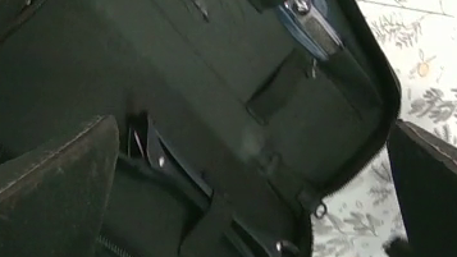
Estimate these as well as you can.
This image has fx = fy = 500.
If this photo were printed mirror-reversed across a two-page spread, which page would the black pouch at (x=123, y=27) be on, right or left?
Right.
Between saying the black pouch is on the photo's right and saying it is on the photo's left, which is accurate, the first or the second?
The second.
